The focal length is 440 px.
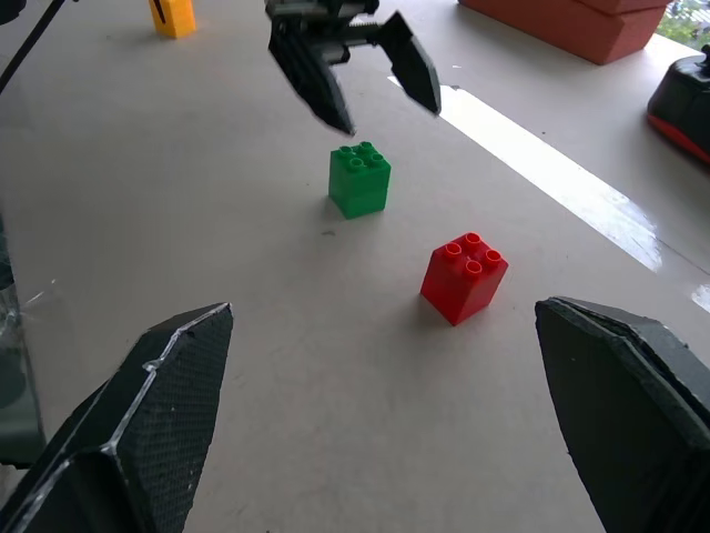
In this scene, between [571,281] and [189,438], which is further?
[571,281]

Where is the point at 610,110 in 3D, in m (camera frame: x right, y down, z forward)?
(0.263, -0.157, 0.436)

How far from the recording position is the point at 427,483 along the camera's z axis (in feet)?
0.625

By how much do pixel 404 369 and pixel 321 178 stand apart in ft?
0.542

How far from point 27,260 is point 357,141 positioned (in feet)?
0.812

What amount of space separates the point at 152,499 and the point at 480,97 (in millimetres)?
454

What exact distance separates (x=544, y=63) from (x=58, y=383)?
1.803 feet

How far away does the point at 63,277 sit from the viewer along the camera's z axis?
252 mm

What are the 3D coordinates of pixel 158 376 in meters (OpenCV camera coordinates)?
(-0.029, 0.017, 0.065)

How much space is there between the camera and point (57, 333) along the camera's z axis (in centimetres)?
22.8

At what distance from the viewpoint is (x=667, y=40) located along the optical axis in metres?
0.578

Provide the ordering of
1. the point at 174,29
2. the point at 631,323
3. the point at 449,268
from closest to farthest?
the point at 631,323
the point at 449,268
the point at 174,29

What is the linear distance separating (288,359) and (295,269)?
0.062 m

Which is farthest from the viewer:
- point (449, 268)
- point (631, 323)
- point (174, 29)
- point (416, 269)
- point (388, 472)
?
point (174, 29)

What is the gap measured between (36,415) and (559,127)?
44.5 cm

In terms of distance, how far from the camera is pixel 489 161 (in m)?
0.361

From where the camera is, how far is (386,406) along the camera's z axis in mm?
213

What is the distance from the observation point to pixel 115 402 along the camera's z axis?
0.200 ft

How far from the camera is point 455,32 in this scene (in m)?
0.546

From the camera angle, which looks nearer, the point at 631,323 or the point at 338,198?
the point at 631,323

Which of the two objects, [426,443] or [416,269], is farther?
[416,269]

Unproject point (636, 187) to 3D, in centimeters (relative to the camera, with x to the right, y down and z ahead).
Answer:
(23.2, -6.4, 35.0)

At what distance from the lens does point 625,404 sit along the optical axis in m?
0.067
